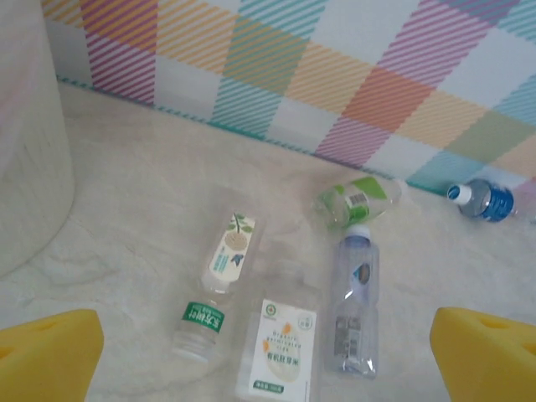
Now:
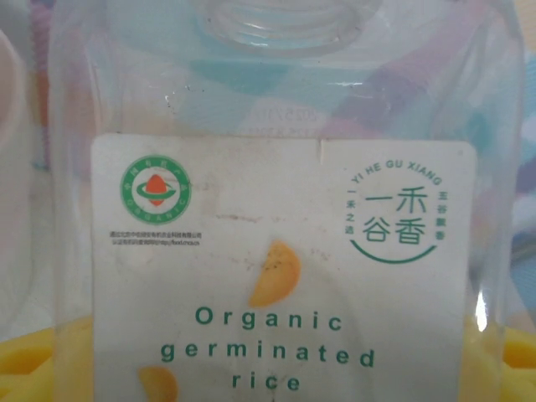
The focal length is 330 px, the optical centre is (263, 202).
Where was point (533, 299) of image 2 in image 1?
out of view
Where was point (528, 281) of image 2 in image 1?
out of view
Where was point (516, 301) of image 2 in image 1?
out of view
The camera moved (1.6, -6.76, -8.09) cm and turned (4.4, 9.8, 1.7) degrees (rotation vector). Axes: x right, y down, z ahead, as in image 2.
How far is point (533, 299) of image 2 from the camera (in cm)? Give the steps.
Match in image 1: out of view, so can't triangulate
Depth by eye ≈ 70.4 cm
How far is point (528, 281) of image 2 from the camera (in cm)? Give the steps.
Match in image 1: out of view, so can't triangulate
Depth by eye ≈ 72.0 cm
